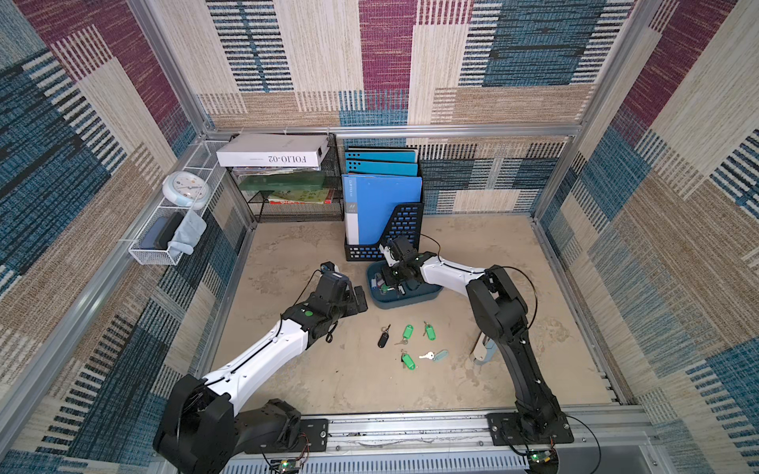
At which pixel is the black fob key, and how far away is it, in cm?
(383, 339), 91.3 cm
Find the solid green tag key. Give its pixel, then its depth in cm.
(407, 360), 86.6 cm
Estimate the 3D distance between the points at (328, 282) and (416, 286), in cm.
31.2
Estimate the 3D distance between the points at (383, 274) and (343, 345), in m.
0.243
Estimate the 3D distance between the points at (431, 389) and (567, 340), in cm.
44.2
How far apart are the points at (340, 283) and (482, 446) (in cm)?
53.6
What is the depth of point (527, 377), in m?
0.631
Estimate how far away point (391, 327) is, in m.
0.937
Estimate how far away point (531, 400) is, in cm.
64.5
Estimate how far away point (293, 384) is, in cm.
83.0
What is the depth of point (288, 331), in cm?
55.5
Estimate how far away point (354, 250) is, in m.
1.047
